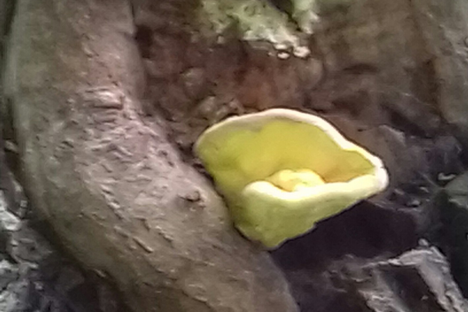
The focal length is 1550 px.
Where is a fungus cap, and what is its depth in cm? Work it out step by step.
Position in the image: (286, 172)
Opposite edges: (196, 155), (385, 183)
Span in the image = sqrt((385 - 196)^2 + (183 - 155)^2) = 191 px
Real span ≈ 9.5 cm
Depth = focal length * real span / span in the image = 1550 * 9.5 / 191 = 77.1 cm
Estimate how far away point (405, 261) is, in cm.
84.7
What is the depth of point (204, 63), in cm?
85.3
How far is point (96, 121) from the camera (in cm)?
81.6
